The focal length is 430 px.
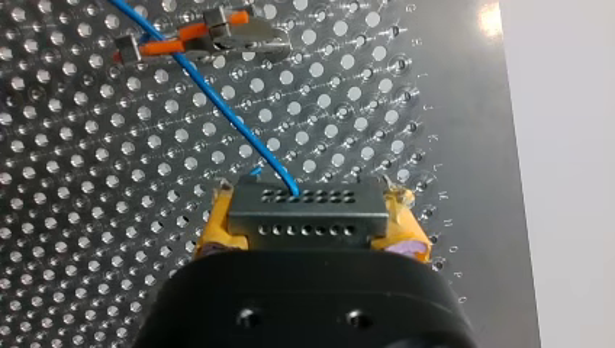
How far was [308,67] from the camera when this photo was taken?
278 millimetres

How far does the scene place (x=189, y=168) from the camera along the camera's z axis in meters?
0.306

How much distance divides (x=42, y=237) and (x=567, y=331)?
402mm

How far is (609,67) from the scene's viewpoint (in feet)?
0.885

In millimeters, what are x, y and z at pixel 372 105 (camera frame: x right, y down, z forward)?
(43, -48, 281)

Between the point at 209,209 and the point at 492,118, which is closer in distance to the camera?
the point at 492,118

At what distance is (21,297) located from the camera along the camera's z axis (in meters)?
0.352

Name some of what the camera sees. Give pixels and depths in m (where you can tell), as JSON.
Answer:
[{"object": "orange-tipped clip", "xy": [211, 39]}, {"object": "table", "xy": [109, 218], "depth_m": 0.323}, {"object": "connector", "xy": [306, 213]}, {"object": "blue cable", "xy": [218, 97]}]

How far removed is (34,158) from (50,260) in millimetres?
81

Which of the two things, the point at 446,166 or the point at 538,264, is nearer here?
the point at 446,166

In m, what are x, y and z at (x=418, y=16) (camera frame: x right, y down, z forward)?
(0.068, -0.098, 0.263)

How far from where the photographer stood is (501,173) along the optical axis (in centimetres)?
28.5

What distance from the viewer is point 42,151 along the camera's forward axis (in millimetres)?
313

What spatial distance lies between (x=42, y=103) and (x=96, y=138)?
4.3cm

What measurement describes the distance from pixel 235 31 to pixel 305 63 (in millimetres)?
162

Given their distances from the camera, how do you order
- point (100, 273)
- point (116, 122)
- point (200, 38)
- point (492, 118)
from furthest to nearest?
point (100, 273) → point (116, 122) → point (492, 118) → point (200, 38)

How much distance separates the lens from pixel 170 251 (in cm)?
33.1

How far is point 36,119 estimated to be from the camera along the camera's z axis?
0.306m
